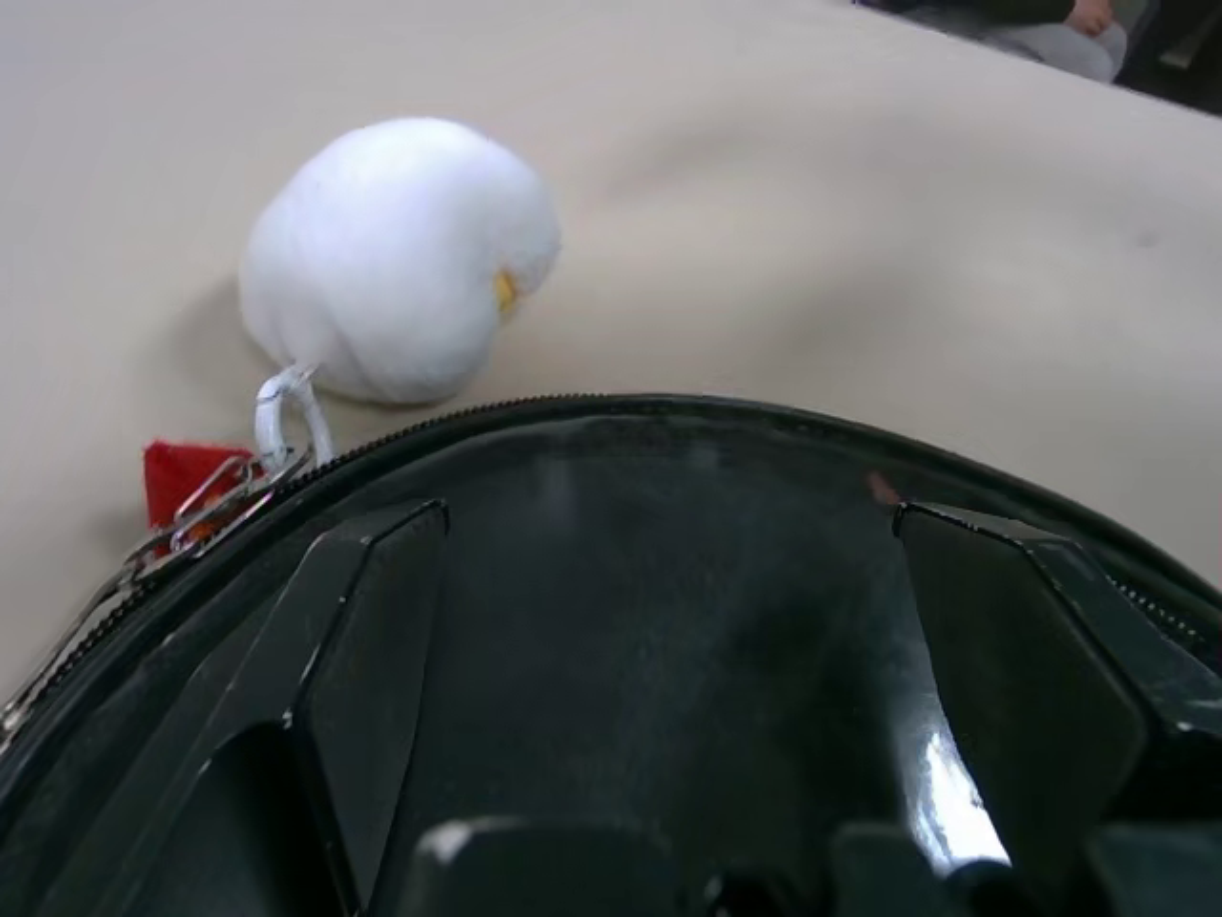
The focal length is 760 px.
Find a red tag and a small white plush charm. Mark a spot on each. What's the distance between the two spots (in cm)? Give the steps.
Red tag: at (193, 474), depth ≈ 12.0 cm
Small white plush charm: at (396, 258), depth ≈ 13.6 cm
Difference across the image ≈ 4.8 cm
Depth difference = 13.6 − 12.0 = 1.6 cm
Total distance = √(difference across the image² + depth difference²) = √(4.8² + 1.6²) = 5.1 cm
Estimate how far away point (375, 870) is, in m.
0.071
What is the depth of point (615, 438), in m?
0.136
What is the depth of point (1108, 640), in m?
0.065
